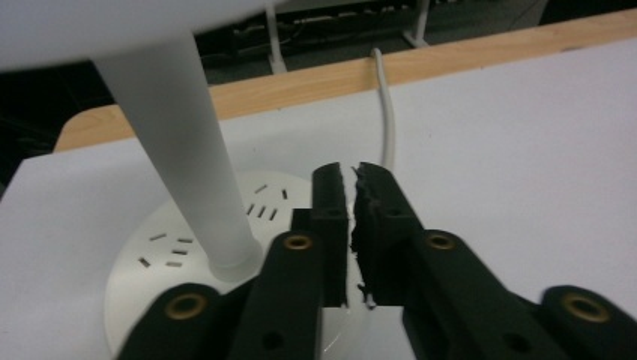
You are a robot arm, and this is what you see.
Could you estimate how far pixel (120, 116) is from the camera in centimetres? 31.5
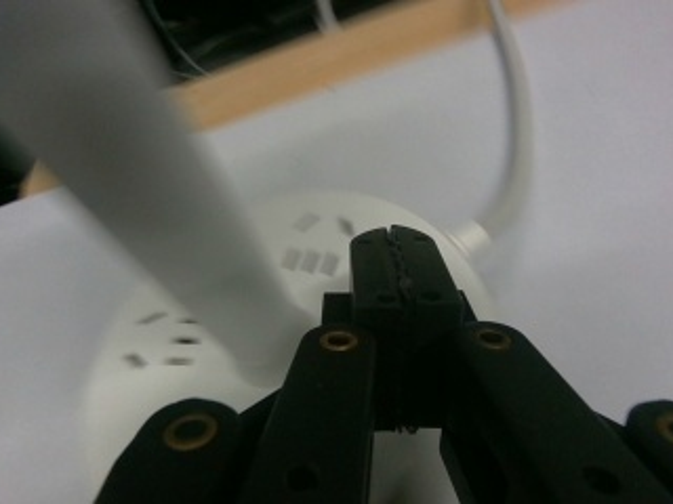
Could you estimate how far the pale blurred stem near (110, 135) is from the camera in centimetres? 6.1
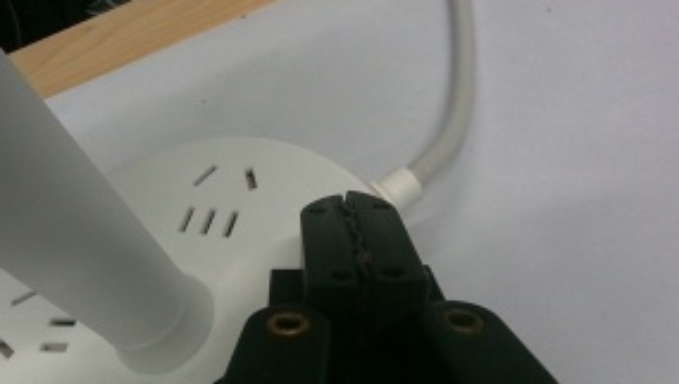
Could you estimate how far pixel (32, 232) is from the camera in centimetres? 7.1
